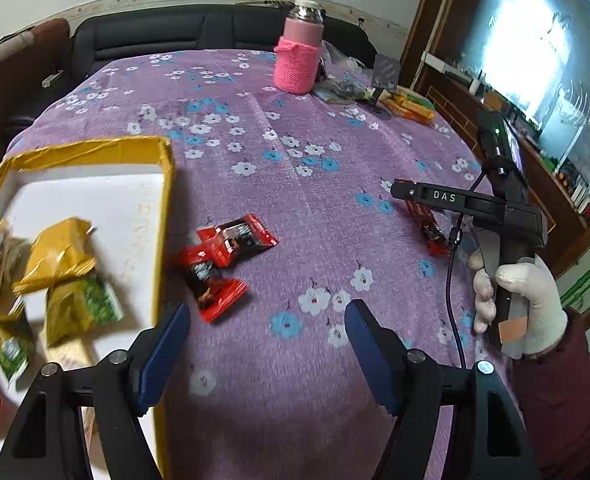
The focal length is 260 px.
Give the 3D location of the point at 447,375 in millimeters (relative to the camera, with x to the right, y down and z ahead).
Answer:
(54, 46, 70)

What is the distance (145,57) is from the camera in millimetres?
468

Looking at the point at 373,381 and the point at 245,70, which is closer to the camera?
the point at 373,381

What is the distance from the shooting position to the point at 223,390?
0.14m

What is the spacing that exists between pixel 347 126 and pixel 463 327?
1.081 feet

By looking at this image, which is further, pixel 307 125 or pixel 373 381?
pixel 307 125

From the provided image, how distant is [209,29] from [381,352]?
1523 millimetres

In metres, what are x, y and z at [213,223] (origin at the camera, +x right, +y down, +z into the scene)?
(-0.072, -0.015, 0.223)

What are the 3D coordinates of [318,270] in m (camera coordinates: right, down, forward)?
(0.020, 0.026, 0.220)

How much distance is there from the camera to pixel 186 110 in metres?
0.31

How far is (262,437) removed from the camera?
130 millimetres

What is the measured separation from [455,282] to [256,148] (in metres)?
0.28

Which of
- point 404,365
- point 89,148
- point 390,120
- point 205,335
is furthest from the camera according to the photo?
point 390,120

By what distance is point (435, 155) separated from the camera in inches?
16.31

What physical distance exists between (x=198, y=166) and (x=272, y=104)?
19.2cm

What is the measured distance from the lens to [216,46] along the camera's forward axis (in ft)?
3.43

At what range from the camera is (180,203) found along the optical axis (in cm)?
22.7

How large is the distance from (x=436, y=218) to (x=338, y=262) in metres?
0.17

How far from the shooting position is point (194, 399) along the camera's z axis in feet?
0.44

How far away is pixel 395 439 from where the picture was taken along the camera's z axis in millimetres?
45

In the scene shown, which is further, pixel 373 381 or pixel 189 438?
pixel 189 438

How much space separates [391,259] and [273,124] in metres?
0.23

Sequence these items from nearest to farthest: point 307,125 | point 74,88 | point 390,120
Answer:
point 307,125, point 390,120, point 74,88
